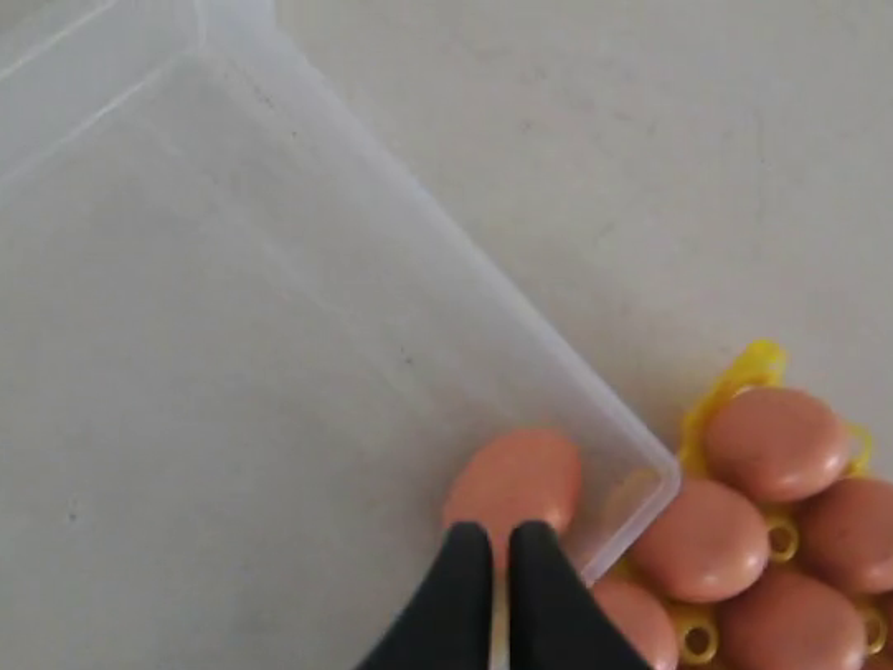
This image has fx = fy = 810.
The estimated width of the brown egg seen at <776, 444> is 4.5 cm.
